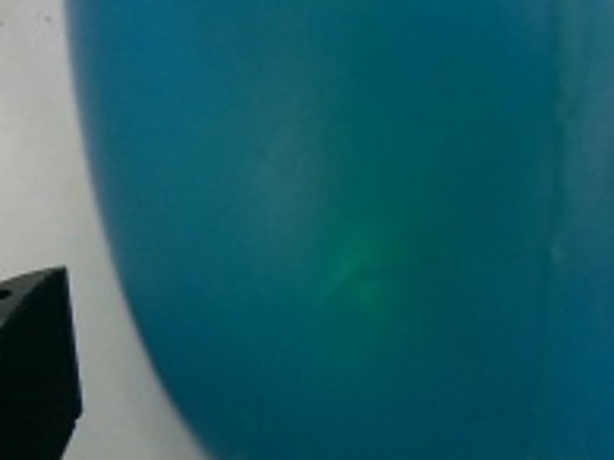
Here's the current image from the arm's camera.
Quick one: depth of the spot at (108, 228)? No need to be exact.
From the lens, the spot at (108, 228) is about 20cm away.

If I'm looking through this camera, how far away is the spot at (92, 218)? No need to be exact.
The depth of the spot at (92, 218) is 21cm.

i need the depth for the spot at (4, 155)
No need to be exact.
The spot at (4, 155) is at a depth of 22cm.

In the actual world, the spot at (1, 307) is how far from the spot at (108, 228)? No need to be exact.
The distance separating the spot at (1, 307) and the spot at (108, 228) is roughly 11cm.

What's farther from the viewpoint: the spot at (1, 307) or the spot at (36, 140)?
Of the spot at (1, 307) and the spot at (36, 140), the one with the larger depth is the spot at (36, 140).

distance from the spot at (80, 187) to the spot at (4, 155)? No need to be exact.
Straight-line distance, the spot at (80, 187) to the spot at (4, 155): 3cm.

